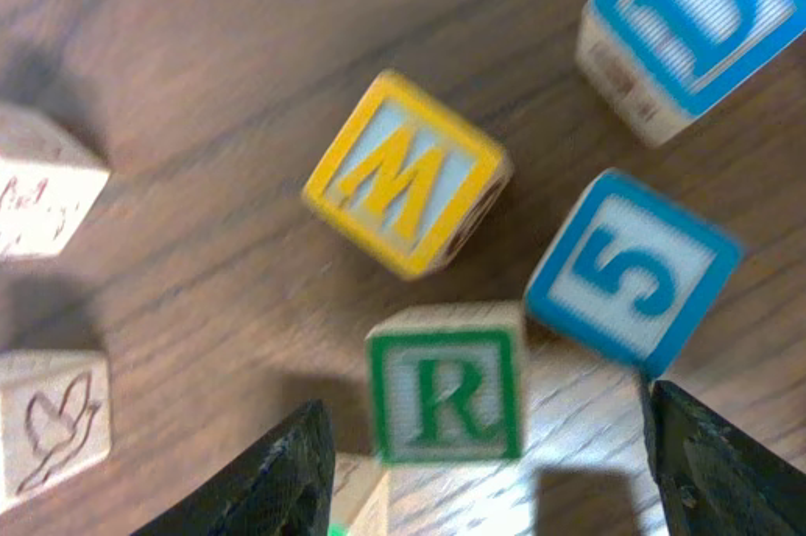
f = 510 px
The block at (x=413, y=172) is how far from the camera? Answer in centimetres. Answer in a sentence.
Answer: The camera is 9.8 cm from the block at (x=413, y=172).
Let's figure out how wide the cube at (x=635, y=268) is. Answer in centimetres. Answer in a sentence.
Answer: My estimate is 3.0 cm.
If I'm looking through this camera, how far away is the cube at (x=635, y=268)? Answer in centimetres. Answer in a sentence.
Answer: It's roughly 9.3 cm from the lens.
